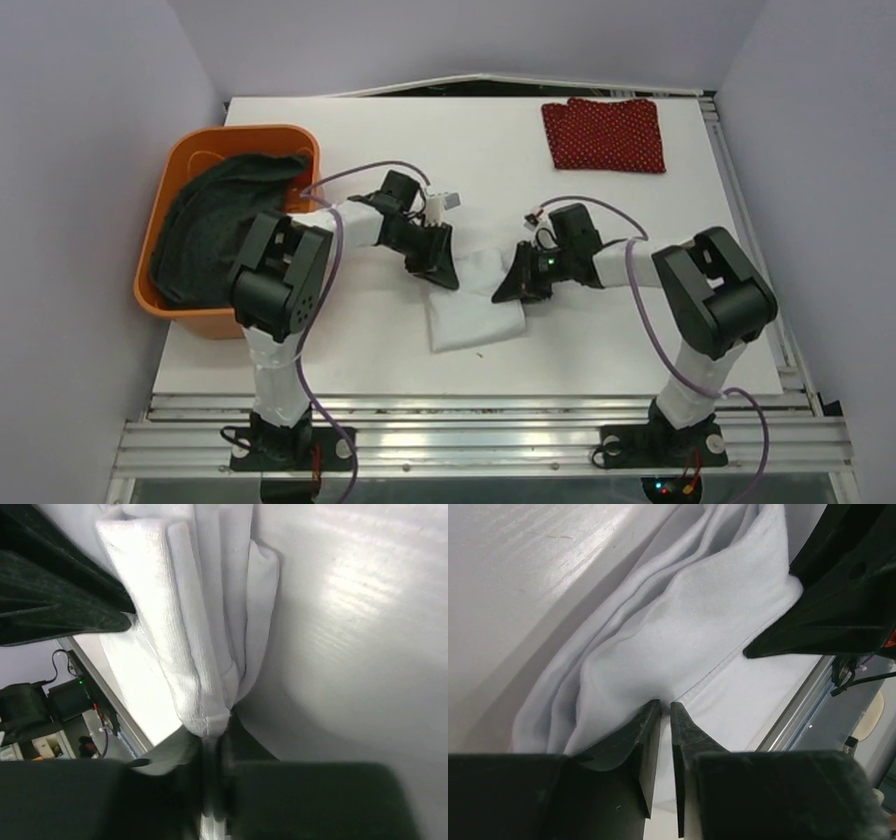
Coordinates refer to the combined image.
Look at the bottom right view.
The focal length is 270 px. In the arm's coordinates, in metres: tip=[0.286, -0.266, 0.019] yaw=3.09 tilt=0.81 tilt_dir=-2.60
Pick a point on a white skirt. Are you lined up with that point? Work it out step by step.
White skirt: pixel (693, 616)
Spot straight below the gripper: (660, 703)
Error right in the image ≈ 0.018 m
Error up in the image ≈ 0.047 m
Image right, in the arm's axes = (cos(yaw), sin(yaw)) = (cos(3.09), sin(3.09)) = (-0.999, 0.052)
Image up, in the arm's axes = (-sin(yaw), cos(yaw)) = (-0.052, -0.999)
Move = error right × image right + error up × image up = 0.018 × (-0.999, 0.052) + 0.047 × (-0.052, -0.999) = (-0.020, -0.046) m
New position = tip + move = (0.286, -0.266) + (-0.020, -0.046) = (0.266, -0.312) m
Length of the move = √((-0.020)² + (-0.046)²) = 0.050 m
Lined up (within 0.02 m)? 0.050 ≥ 0.02, so no
